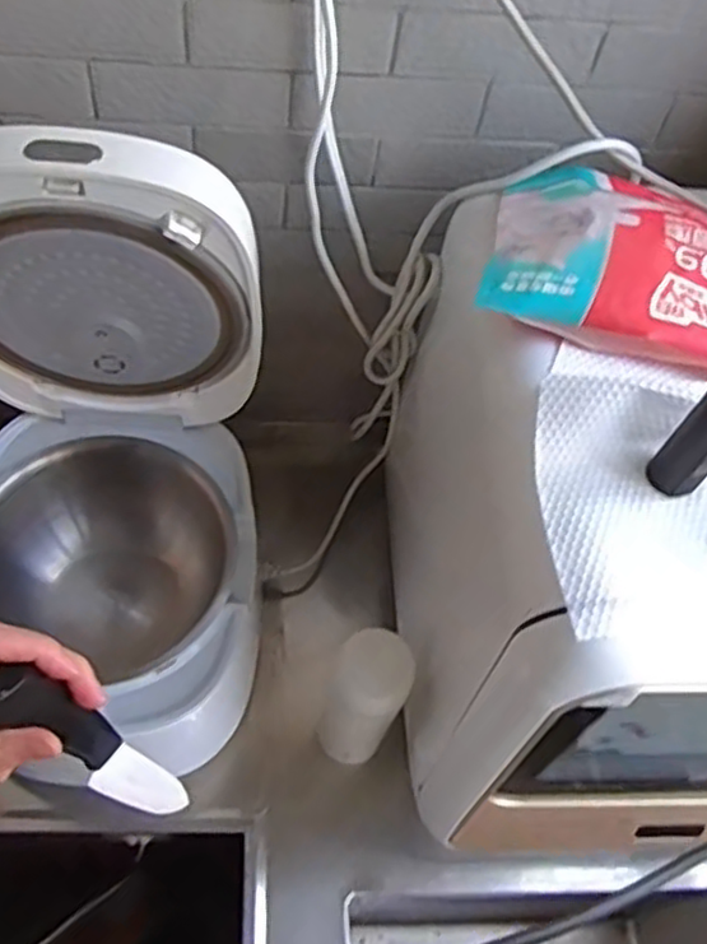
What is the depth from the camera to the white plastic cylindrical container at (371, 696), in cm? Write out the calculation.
Edge pixels: (388, 629), (343, 764)
Real size parallel to the image plane ≈ 12.6 cm
Apparent size = √((388 − 343)² + (764 − 629)²) = 142 px
Focal length ≈ 820 px
Distance = focal length × real size ÷ apparent size = 820 × 12.6 ÷ 142 = 72.8 cm
